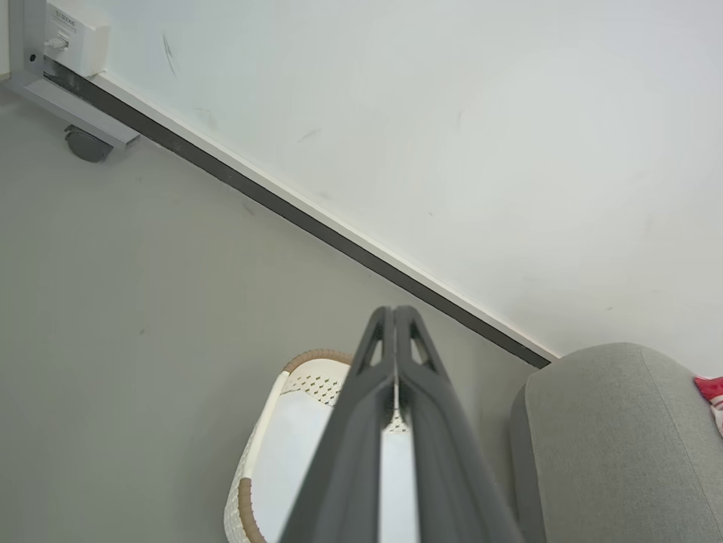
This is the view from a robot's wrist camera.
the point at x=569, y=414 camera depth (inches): 22.6
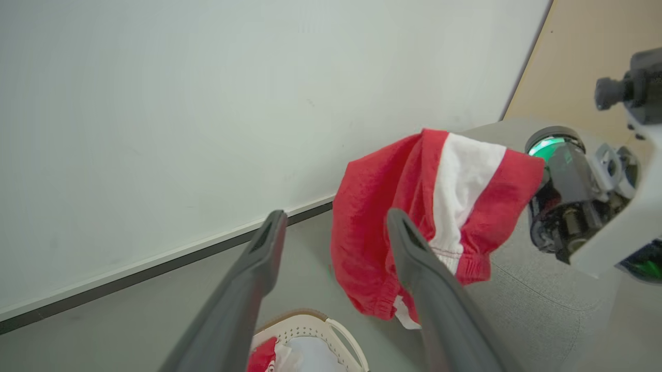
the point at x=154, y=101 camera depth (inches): 19.5
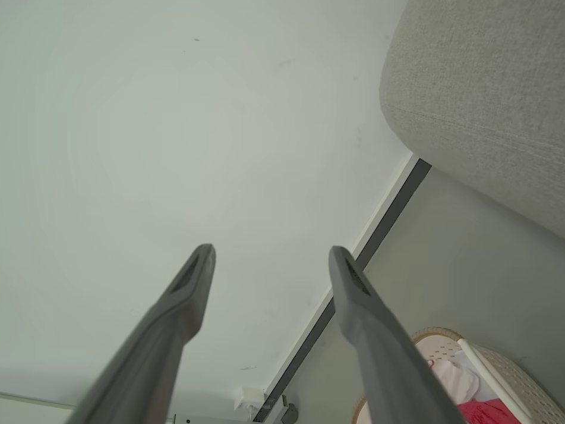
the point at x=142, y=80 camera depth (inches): 22.4
